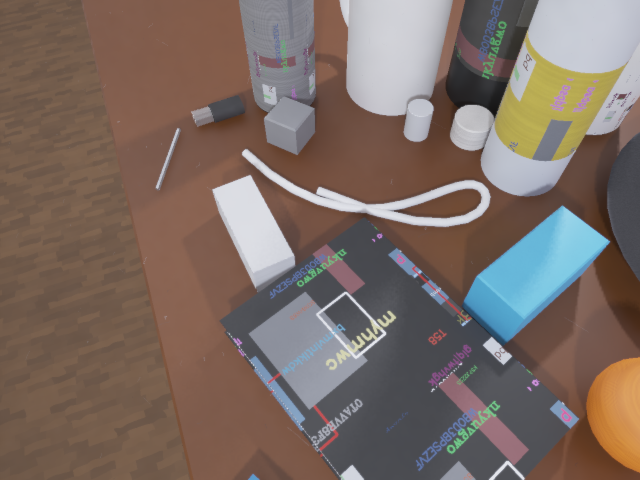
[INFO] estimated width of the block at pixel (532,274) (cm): 3.7
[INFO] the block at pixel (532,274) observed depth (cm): 30.6
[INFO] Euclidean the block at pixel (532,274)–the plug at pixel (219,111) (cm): 27.1
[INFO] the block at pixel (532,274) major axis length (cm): 8.9
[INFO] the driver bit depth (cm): 41.1
